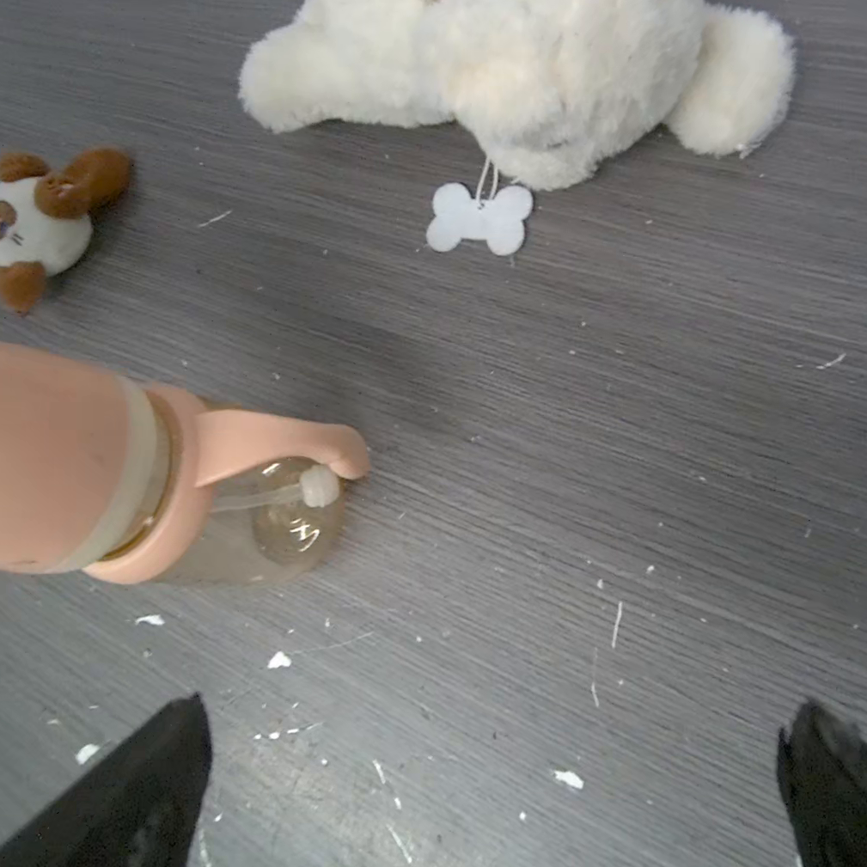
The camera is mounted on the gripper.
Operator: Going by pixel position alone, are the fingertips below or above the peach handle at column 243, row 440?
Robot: Below.
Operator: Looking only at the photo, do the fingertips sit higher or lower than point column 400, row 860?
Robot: Higher.
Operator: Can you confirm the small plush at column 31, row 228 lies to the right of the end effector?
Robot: Nope.
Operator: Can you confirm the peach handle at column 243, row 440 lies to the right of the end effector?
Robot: Nope.
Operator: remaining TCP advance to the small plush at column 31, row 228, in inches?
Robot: 11 inches.
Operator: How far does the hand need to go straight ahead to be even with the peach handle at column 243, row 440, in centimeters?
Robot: 10 centimeters.
